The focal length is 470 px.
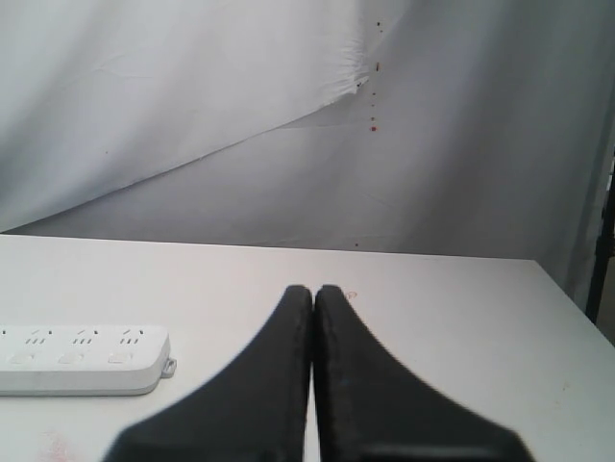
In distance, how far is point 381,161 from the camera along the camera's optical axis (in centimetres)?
71.3

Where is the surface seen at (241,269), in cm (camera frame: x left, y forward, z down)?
(8.5, 61.8, 7.9)

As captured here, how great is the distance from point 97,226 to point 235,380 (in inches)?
29.89

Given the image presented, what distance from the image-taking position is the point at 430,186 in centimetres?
72.5

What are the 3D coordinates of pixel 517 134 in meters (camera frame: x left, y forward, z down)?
(-0.307, 0.694, -0.109)

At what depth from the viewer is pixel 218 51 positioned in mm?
659

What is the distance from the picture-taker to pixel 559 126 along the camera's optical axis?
689mm

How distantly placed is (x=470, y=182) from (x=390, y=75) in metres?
0.204

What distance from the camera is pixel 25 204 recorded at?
0.748m

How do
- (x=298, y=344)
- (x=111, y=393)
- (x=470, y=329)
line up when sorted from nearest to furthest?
1. (x=298, y=344)
2. (x=111, y=393)
3. (x=470, y=329)

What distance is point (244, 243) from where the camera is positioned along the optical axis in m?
0.764

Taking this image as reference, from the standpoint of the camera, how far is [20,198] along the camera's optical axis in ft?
2.444

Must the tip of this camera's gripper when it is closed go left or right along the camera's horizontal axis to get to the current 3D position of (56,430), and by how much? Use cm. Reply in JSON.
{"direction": "left", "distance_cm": 19.3}

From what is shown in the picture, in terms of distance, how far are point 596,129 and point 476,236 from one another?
22.6cm

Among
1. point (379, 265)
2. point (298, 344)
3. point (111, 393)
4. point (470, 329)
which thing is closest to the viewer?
point (298, 344)

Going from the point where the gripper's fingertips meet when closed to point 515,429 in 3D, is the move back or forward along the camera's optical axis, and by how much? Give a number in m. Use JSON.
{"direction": "forward", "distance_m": 0.263}

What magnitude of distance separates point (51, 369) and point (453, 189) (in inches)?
22.45

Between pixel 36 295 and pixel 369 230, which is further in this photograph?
pixel 369 230

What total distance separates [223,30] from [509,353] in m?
0.529

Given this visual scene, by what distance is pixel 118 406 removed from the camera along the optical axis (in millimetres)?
392

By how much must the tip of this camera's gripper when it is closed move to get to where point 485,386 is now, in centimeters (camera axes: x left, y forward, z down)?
(-16.0, 31.0, 12.6)

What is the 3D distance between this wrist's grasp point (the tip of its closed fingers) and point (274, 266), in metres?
0.513

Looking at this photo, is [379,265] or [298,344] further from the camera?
[379,265]

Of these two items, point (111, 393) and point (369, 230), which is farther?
point (369, 230)

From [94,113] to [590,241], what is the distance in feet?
2.555

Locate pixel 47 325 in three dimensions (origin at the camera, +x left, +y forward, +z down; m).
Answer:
(0.242, 0.447, 0.109)

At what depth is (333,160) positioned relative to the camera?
714mm
